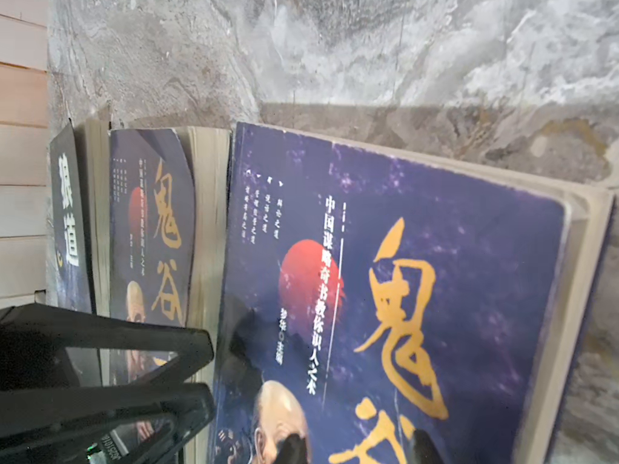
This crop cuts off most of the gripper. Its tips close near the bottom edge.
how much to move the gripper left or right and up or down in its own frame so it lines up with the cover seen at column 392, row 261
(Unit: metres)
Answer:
0.009 m to the right / 0.025 m up.
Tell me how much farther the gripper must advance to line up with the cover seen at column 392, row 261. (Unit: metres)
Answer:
Roughly 0.041 m.
